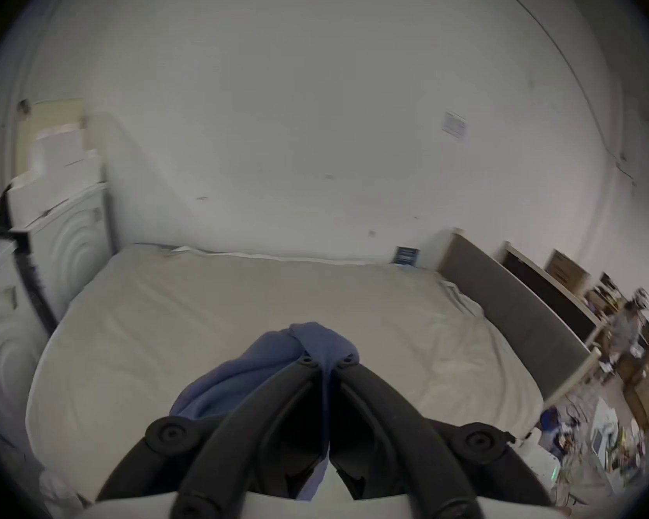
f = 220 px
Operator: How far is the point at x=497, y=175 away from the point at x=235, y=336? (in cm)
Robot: 191.0 centimeters
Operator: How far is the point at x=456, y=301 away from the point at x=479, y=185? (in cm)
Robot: 87.1 centimeters
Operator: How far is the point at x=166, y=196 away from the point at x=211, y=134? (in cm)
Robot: 40.6 centimeters
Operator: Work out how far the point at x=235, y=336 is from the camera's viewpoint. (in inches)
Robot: 26.1 inches
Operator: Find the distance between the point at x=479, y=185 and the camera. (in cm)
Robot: 126.6 centimeters
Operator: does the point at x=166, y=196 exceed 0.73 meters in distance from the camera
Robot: yes
